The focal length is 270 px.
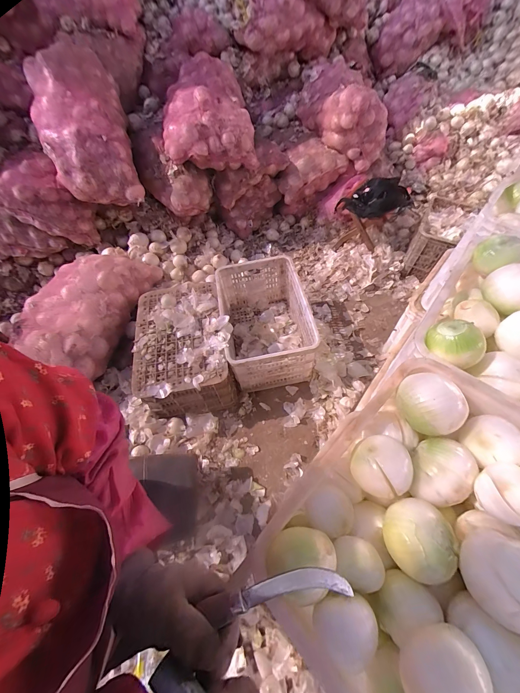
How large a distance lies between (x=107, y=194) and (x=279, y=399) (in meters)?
1.200

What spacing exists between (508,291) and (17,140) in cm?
185.3

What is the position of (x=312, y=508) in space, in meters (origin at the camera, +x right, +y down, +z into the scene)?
(0.063, 0.194, 0.327)

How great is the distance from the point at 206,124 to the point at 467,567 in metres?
1.669

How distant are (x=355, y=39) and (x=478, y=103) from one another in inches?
37.99

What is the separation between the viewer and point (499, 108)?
1.758 metres

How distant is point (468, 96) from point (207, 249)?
200.2cm

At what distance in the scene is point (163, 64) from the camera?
1.308 m

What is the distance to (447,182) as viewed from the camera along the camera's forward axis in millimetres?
1773

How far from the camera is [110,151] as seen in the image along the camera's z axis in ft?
3.689

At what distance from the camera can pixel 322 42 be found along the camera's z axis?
1863 mm

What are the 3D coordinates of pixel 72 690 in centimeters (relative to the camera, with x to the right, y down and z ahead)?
(-13.8, 25.4, 20.2)

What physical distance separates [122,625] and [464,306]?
612 mm

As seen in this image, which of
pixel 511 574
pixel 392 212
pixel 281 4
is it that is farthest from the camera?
pixel 281 4

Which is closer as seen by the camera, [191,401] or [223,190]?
[191,401]

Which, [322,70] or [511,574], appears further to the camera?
[322,70]

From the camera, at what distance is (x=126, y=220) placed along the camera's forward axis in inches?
58.51

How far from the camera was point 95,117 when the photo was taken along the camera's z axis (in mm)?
1066

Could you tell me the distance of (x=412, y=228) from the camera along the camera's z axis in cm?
166.5

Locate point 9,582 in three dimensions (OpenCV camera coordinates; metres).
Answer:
(-0.163, 0.154, 0.178)

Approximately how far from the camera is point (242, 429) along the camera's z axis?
45.47 inches

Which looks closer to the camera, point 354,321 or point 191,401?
point 191,401

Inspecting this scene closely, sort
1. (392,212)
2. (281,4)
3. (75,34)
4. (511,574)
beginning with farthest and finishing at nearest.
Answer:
(281,4)
(392,212)
(75,34)
(511,574)
